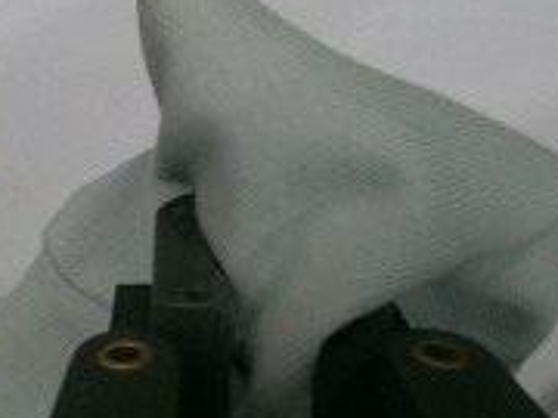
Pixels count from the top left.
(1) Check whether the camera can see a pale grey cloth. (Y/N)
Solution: Y
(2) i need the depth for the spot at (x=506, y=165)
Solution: roughly 3.6 inches
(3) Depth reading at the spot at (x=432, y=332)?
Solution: roughly 3.1 inches
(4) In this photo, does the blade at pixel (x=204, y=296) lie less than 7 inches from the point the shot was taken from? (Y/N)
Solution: can't see any blade
